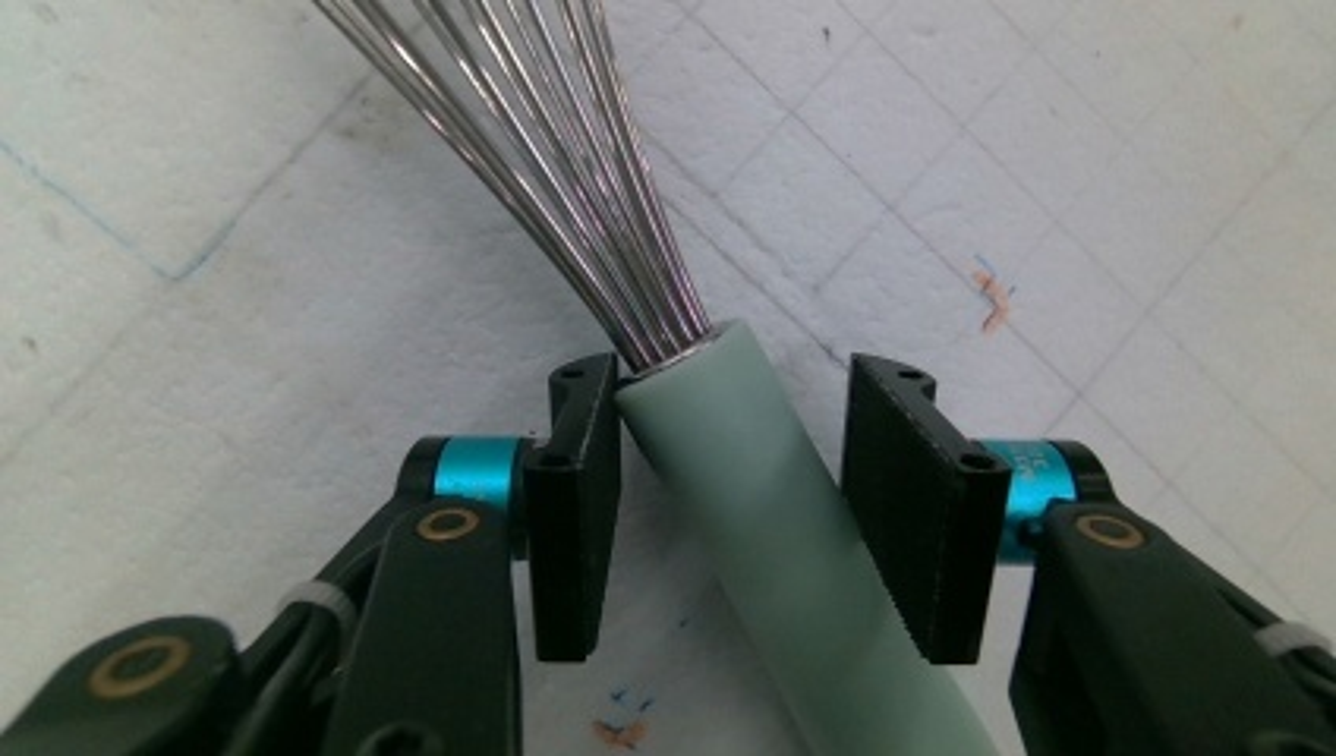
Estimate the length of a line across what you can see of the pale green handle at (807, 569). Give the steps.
Actual size ~ 1.8 cm
Edge pixels: (738, 610), (858, 540)
Size in the image = sqrt((858 - 738)**2 + (610 - 540)**2) = 139 px
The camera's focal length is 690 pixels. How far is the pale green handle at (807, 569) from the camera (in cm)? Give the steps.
Distance from the camera = focal length * actual size / size in the image = 690 * 1.8 / 139 = 8.9 cm
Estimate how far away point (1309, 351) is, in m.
0.125
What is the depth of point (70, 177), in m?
0.107
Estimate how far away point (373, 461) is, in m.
0.111
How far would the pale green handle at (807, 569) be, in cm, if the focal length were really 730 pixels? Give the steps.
Distance from the camera = focal length * actual size / size in the image = 730 * 1.8 / 139 = 9.5 cm
